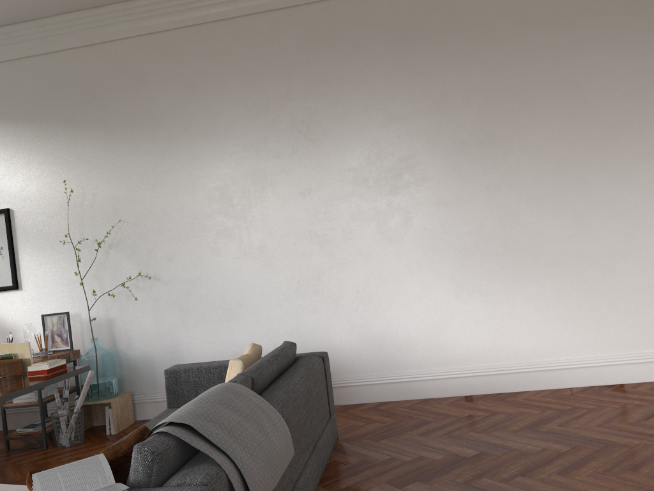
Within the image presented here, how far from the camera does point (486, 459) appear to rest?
3.45 m

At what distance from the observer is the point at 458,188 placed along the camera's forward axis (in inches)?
196

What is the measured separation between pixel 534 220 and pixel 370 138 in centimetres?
160

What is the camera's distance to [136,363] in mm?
5474

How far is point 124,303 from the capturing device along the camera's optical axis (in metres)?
5.48

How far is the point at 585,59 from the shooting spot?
15.7 ft

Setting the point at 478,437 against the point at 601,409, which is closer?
the point at 478,437

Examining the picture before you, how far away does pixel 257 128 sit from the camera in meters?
5.25

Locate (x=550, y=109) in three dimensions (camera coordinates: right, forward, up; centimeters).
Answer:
(191, 484, 126)

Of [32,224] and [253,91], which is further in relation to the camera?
[32,224]

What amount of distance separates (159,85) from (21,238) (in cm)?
207

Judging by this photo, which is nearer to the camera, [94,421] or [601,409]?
[601,409]

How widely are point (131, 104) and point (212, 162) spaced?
100 cm

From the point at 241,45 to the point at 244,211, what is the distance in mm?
1535

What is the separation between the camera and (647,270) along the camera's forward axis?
4.74 meters

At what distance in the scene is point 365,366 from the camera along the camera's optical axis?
202 inches

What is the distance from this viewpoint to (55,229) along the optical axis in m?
5.59

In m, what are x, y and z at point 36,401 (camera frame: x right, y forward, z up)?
(-2.48, 4.83, -1.23)

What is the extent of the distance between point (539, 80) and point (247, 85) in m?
2.60

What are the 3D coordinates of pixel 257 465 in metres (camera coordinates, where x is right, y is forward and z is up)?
(-0.27, 2.21, -0.81)

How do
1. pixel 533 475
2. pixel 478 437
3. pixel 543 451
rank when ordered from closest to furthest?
pixel 533 475 < pixel 543 451 < pixel 478 437

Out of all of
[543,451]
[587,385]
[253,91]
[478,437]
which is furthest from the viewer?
[253,91]

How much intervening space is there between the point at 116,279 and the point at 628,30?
5080 millimetres
